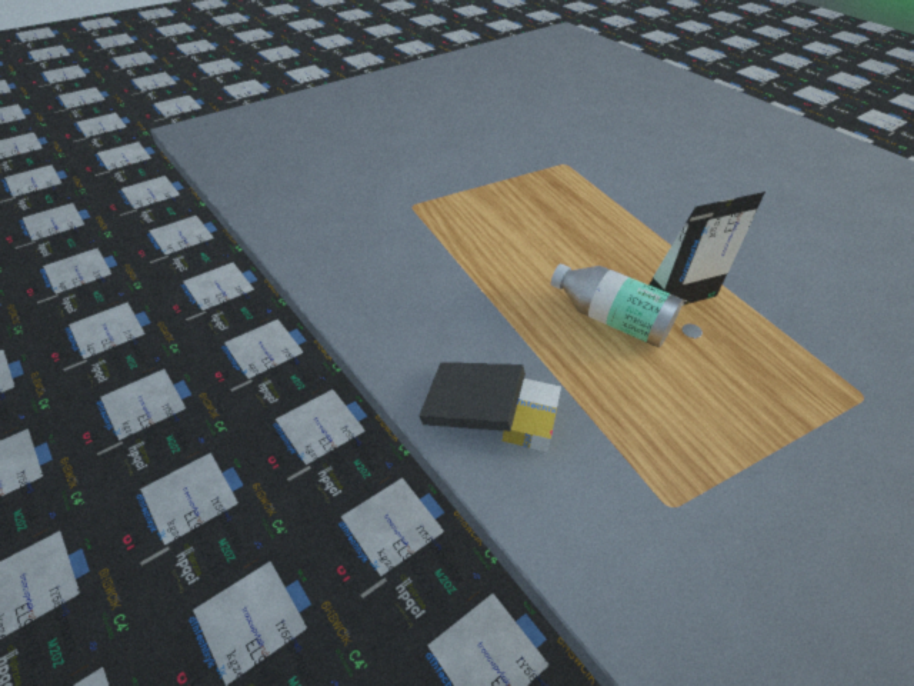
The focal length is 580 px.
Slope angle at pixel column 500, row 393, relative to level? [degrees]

16°

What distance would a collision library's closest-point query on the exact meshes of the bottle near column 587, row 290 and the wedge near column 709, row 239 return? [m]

0.014 m

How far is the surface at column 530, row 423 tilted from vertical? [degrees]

90°

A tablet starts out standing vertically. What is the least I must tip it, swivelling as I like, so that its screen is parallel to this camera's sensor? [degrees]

46°

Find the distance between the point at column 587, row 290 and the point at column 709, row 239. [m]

0.152 m

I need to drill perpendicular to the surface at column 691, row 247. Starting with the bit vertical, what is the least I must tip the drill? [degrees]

90°

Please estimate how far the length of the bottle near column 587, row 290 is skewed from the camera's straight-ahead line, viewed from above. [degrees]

57°

